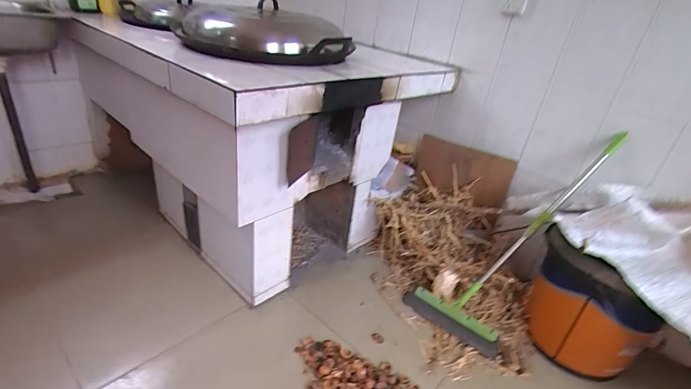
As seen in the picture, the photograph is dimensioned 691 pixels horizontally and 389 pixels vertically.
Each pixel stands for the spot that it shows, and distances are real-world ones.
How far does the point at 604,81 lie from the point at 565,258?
0.657m

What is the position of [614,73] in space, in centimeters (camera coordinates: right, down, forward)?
(92.1, -41.4, 126.0)

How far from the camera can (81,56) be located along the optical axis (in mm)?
1489

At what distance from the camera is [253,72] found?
1.016 meters

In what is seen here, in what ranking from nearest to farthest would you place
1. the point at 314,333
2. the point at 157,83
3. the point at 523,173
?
1. the point at 157,83
2. the point at 314,333
3. the point at 523,173

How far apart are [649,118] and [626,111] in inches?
3.04

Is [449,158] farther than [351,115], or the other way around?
[449,158]

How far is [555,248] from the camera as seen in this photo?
1.130 metres

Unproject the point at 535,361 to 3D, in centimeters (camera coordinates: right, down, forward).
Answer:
(61.4, 53.9, 119.0)

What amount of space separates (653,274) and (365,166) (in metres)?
0.966

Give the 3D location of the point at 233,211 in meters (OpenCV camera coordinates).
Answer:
(-0.328, 0.051, 1.080)

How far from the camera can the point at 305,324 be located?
1.207m

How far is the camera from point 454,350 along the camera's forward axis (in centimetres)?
118.6

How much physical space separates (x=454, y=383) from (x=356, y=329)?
13.13 inches

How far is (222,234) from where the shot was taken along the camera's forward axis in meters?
1.204

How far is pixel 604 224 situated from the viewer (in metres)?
1.038

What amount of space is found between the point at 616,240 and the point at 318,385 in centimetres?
94.2

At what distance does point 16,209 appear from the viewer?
1676 mm

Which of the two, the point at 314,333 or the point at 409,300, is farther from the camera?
the point at 409,300

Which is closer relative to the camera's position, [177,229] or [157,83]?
[157,83]

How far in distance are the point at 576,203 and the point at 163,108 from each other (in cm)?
137.8

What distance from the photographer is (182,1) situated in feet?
4.872

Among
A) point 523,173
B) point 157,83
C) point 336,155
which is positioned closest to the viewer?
point 157,83
